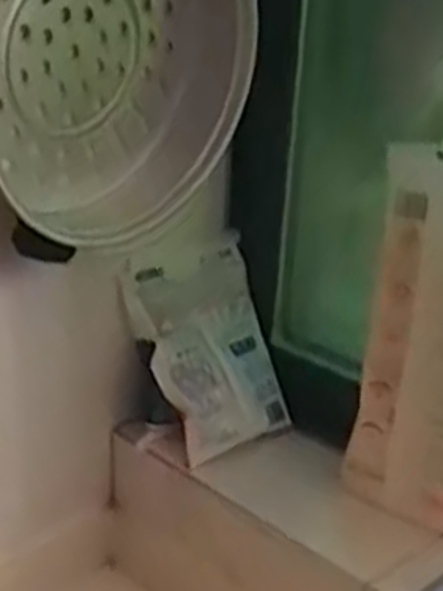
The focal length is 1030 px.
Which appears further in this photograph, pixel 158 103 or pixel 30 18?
pixel 158 103

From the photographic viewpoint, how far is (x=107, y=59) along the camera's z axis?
814mm

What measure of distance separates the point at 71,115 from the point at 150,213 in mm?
99

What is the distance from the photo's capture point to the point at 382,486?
2.822 ft

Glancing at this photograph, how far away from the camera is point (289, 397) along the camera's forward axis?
3.340ft

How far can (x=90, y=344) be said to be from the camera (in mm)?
883

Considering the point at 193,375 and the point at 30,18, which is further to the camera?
the point at 193,375

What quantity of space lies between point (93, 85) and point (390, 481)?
39.7 cm

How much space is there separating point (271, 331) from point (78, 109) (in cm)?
30.0

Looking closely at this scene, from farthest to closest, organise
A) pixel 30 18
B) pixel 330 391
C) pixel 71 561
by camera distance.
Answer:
pixel 330 391
pixel 71 561
pixel 30 18

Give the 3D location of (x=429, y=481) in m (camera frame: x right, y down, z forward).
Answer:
(0.165, 0.148, 0.824)

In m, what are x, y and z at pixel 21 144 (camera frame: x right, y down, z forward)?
(-0.153, -0.115, 0.789)

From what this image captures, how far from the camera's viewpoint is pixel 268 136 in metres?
0.916

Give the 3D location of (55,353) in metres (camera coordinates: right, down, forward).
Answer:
(-0.139, 0.049, 0.859)

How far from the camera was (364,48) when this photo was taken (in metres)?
1.009

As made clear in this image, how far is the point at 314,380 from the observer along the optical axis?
101.5 cm

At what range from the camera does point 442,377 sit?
80.6 cm

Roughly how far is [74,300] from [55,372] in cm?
7.4

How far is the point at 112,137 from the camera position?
2.788 feet

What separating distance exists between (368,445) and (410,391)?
2.63 inches

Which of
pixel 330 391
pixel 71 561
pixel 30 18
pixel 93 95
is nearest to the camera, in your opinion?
pixel 30 18

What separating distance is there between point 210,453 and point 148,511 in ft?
0.265

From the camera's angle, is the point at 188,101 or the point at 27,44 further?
the point at 188,101
